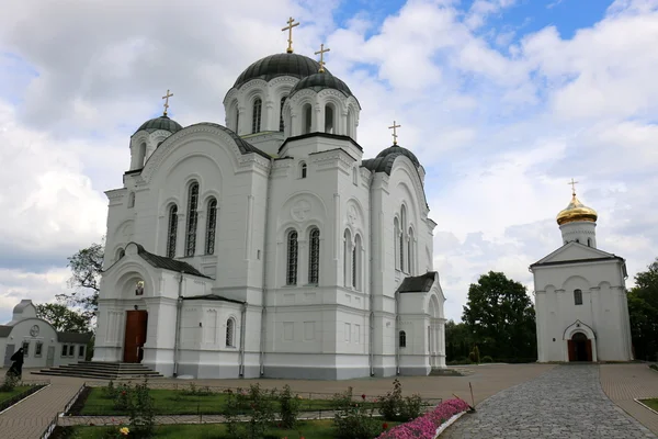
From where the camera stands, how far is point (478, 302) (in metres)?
53.2

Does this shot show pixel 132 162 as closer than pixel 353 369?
No

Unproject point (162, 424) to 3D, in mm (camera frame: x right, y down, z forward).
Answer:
(-2778, 3420, 9664)

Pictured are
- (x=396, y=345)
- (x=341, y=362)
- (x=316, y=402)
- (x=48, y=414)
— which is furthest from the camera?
(x=396, y=345)

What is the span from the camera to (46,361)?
102ft

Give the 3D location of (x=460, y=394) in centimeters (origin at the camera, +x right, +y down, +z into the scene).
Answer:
(387, 517, 1708)

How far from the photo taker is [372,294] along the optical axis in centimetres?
2770

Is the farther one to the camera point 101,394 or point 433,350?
point 433,350

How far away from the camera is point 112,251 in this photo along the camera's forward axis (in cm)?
3028

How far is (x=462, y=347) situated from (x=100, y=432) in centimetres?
4821

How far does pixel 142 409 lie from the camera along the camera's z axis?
912 cm

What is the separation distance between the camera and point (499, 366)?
4238 cm

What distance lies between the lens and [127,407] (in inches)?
440

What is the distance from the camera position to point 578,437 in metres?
9.08

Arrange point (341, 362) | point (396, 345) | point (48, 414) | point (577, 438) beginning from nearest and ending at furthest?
1. point (577, 438)
2. point (48, 414)
3. point (341, 362)
4. point (396, 345)

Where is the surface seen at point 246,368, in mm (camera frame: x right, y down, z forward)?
(-3477, 6239, 24266)

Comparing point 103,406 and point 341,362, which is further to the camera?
point 341,362

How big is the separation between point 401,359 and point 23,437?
22259 millimetres

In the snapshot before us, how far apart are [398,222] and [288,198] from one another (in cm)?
765

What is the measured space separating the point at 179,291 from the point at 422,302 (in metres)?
12.3

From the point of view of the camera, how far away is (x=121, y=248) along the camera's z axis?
30.2 metres

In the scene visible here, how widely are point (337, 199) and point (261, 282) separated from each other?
16.4 feet

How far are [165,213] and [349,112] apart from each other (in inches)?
407
